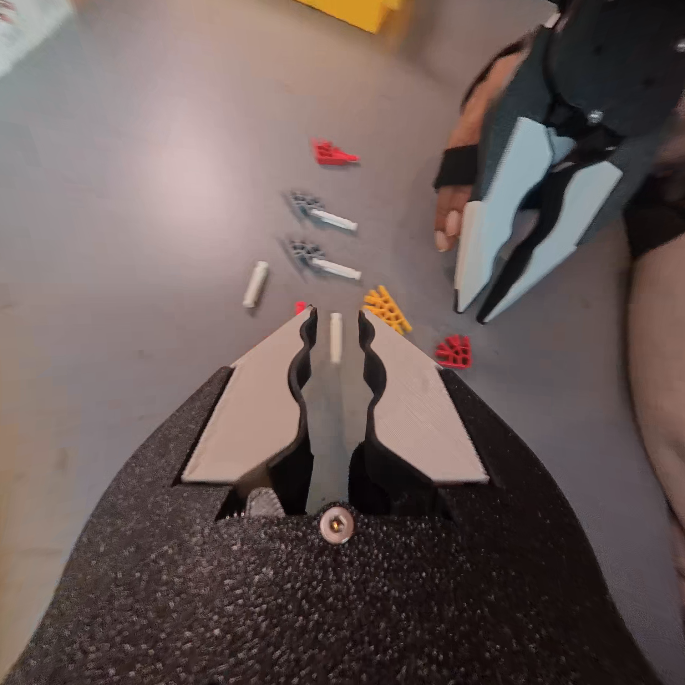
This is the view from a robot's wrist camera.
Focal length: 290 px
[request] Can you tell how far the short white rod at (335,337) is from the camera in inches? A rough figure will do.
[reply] 7
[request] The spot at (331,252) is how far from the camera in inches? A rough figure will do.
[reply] 8
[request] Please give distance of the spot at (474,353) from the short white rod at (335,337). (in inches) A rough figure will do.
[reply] 4
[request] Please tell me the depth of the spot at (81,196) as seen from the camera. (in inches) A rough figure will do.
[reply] 7
